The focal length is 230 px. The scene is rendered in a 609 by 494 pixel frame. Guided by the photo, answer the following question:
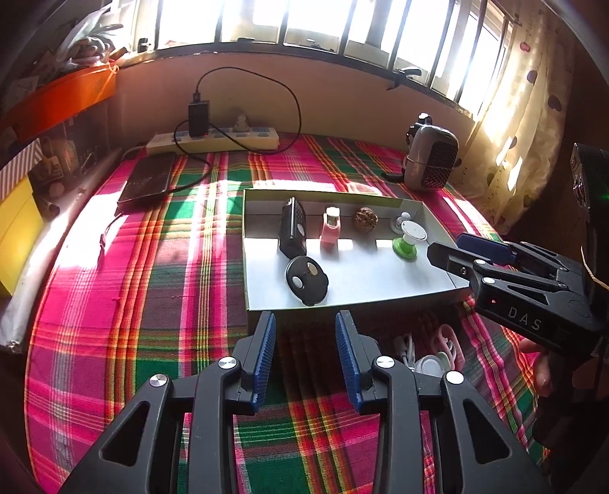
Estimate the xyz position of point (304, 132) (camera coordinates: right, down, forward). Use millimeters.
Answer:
(-1, -309, 516)

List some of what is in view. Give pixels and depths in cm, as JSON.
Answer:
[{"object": "dark phone", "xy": [146, 182], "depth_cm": 26.1}, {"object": "small grey heater", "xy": [429, 160], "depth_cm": 34.4}, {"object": "pink clip", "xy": [330, 228], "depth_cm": 23.7}, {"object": "white cap", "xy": [428, 365], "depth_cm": 15.5}, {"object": "shallow white tray", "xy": [380, 302], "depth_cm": 16.8}, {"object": "black round disc", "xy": [306, 281], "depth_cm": 18.9}]

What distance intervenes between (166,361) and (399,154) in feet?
2.173

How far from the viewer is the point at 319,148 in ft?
1.506

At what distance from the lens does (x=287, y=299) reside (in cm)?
19.5

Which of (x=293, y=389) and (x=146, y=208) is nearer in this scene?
(x=293, y=389)

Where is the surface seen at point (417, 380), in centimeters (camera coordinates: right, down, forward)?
(4.1, 4.4, 7.0)

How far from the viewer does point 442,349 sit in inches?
6.72

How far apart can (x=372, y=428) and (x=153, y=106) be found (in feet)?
2.098

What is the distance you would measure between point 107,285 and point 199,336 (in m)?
0.114

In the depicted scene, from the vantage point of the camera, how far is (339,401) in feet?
0.474

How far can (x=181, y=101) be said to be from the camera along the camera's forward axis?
375 mm

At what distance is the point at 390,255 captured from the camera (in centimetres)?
25.8

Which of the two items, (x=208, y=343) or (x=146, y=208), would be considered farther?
(x=146, y=208)

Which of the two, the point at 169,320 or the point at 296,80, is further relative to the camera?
the point at 296,80

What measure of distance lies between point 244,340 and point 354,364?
46mm

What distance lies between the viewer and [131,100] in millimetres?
322

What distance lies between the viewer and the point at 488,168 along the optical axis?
22.87 inches
